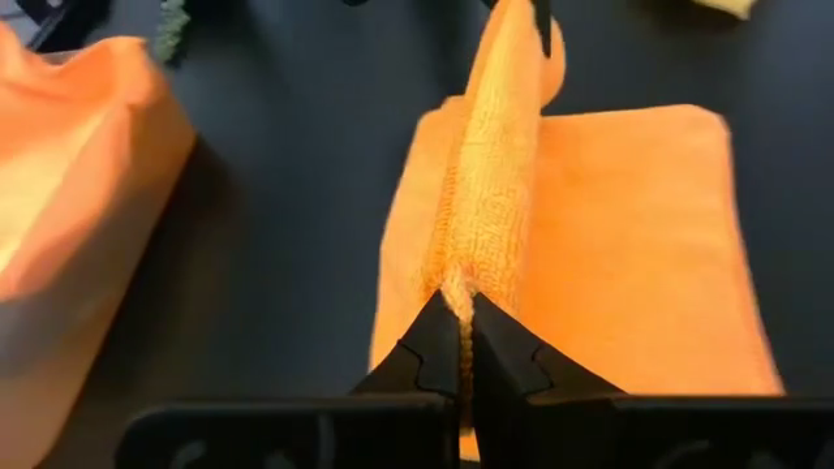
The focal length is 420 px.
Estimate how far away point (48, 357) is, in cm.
20.9
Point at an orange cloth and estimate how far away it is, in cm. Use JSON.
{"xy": [97, 132], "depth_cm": 24.2}
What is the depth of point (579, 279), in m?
0.207
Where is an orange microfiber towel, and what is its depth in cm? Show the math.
Position in the image: (563, 214)
Edges: (396, 194), (732, 199)
Size in pixels = √((732 − 396)² + (199 − 194)²) = 336 px
Real size ≈ 18.0 cm
Depth = focal length × real size / size in pixels = 420 × 18.0 / 336 = 22.5 cm
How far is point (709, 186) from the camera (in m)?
0.219
